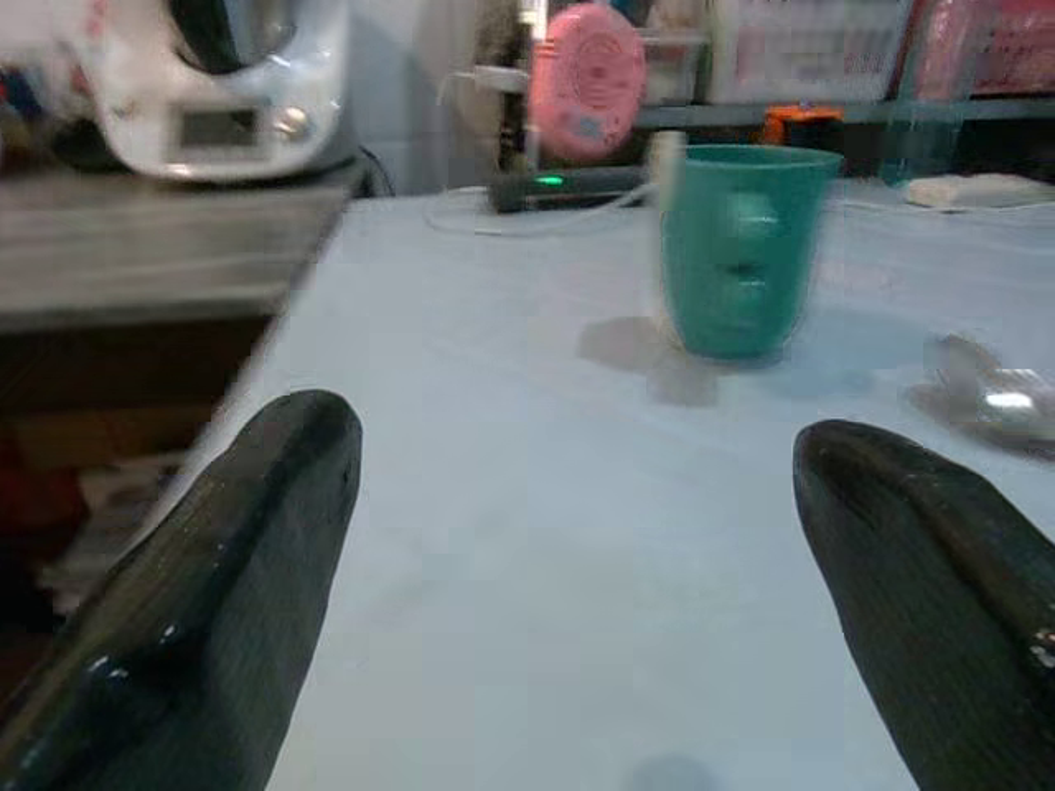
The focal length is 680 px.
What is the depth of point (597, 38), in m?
0.686
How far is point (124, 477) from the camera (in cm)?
103.9
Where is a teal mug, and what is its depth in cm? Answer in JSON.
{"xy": [737, 246], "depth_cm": 28.2}
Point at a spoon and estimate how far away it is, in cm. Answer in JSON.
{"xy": [996, 401], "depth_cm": 26.3}
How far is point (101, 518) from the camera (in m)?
0.971
